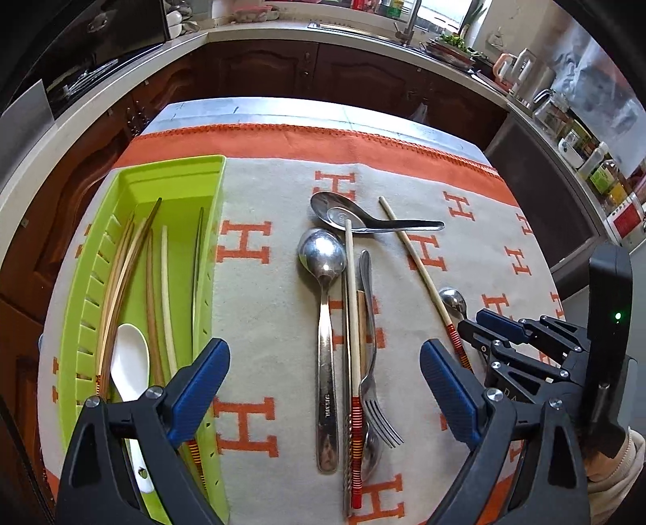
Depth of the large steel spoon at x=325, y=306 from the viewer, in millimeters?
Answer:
The large steel spoon at x=325, y=306 sits about 184 millimeters away.
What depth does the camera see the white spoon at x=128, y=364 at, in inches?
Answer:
Roughly 5.2 inches from the viewpoint.
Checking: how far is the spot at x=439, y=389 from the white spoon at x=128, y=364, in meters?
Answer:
Estimated: 0.197 meters.
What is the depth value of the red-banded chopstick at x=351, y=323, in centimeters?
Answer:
The red-banded chopstick at x=351, y=323 sits about 18.0 centimeters away.
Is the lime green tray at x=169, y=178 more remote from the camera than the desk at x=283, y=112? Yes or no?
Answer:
no
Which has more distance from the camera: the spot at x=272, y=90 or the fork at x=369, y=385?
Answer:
That would be the spot at x=272, y=90.
